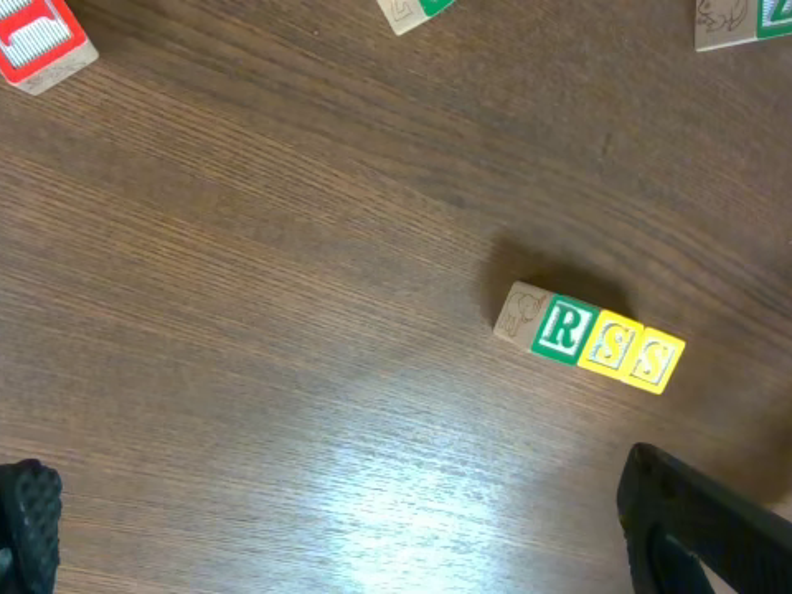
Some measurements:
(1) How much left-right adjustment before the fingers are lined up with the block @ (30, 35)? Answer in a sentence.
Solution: The lateral offset of the block @ (30, 35) from the gripper fingertips is 3.7 in left.
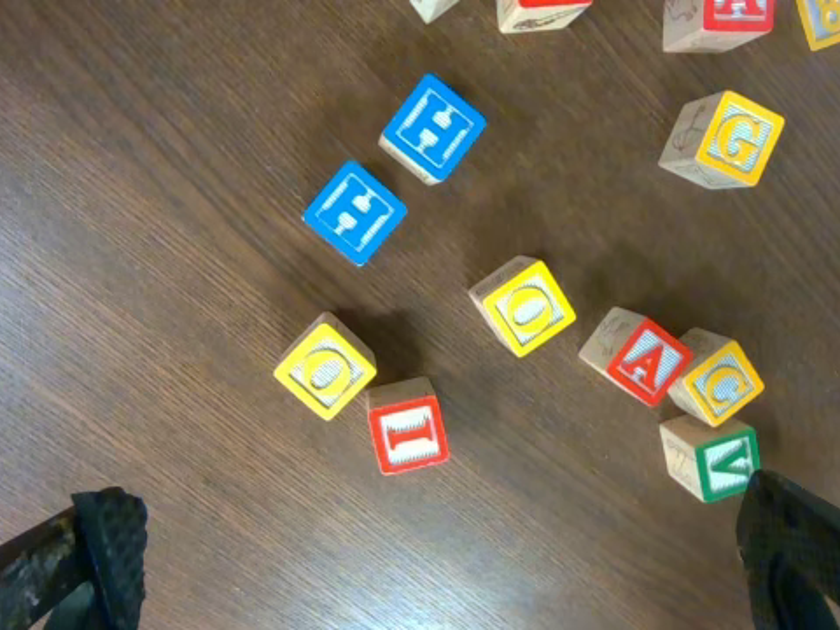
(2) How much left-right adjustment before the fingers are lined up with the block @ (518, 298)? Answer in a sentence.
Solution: The lateral offset of the block @ (518, 298) from the gripper fingertips is 1.5 in right.
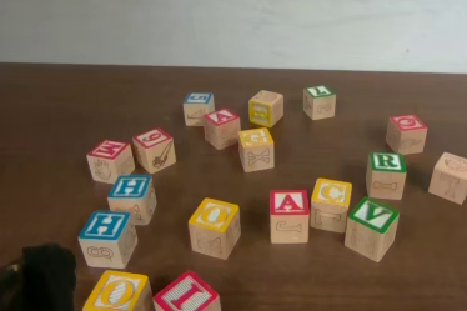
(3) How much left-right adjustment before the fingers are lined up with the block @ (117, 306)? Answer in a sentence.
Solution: The lateral offset of the block @ (117, 306) from the gripper fingertips is 3.6 in left.
